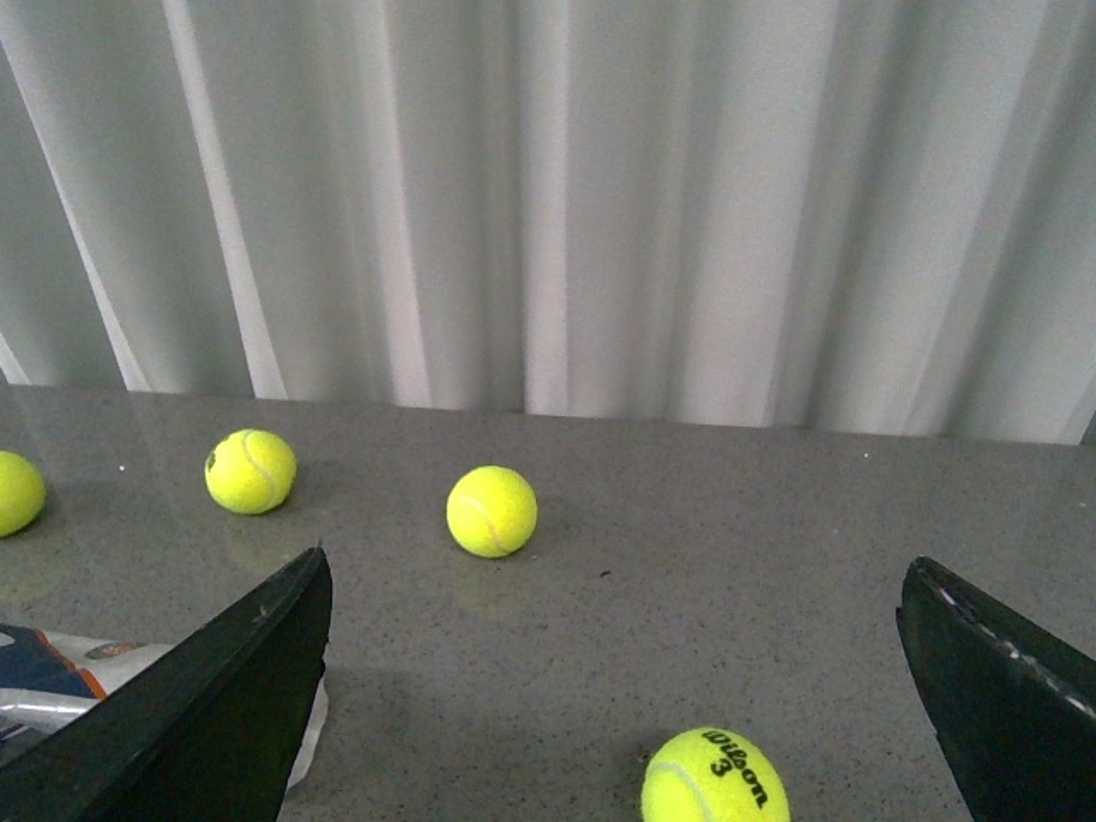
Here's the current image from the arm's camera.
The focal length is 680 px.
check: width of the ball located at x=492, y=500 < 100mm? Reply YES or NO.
YES
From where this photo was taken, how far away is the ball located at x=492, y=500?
Approximately 496mm.
